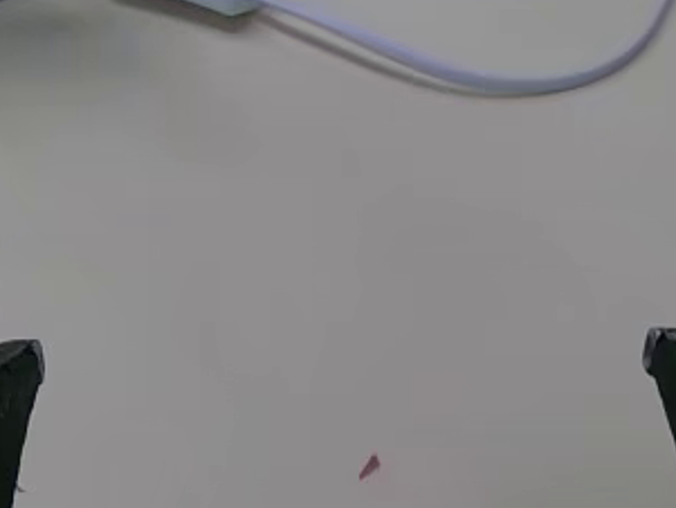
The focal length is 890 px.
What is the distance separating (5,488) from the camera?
0.087 metres

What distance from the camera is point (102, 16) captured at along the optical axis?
321mm

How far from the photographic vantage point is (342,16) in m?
0.325

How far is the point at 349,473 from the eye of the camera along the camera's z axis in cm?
19.6

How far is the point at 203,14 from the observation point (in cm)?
32.4

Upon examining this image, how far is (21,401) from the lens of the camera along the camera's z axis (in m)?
0.093

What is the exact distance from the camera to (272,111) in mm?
288

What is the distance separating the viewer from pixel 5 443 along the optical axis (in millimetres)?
88
